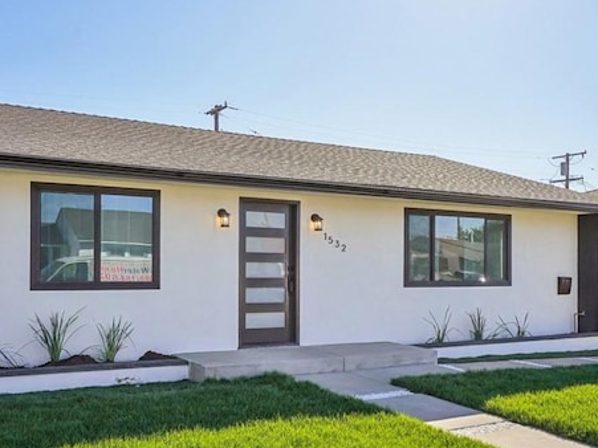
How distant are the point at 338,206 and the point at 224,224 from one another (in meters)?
1.93

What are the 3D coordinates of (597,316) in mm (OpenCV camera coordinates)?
(5504, 1696, 11814)

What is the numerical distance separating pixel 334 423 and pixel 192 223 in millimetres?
3778

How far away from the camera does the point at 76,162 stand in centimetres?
685

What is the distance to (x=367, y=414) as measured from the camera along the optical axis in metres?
5.73

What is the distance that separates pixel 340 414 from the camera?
18.7 ft

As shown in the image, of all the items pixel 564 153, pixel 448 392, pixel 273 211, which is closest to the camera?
pixel 448 392

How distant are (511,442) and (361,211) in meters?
4.95

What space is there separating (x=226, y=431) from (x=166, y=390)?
1.84 m

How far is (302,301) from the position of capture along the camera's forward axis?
29.8 feet

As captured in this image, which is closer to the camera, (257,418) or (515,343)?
(257,418)

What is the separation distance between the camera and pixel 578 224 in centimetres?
1210

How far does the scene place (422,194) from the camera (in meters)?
9.56

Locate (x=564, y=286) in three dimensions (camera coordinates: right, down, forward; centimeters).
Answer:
(486, 115, 1169)

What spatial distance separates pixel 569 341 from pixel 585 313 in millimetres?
1153

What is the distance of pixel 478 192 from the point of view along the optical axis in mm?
10227

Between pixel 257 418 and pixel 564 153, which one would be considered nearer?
pixel 257 418

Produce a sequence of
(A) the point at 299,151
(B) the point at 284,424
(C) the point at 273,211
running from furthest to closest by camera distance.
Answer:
(A) the point at 299,151 → (C) the point at 273,211 → (B) the point at 284,424

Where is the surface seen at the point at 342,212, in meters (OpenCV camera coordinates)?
(0.66, -0.17, 9.50)

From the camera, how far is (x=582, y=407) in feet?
20.1

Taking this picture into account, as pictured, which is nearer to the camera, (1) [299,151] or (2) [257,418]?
(2) [257,418]

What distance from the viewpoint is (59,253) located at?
24.3ft

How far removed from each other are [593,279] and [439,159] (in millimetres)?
4269
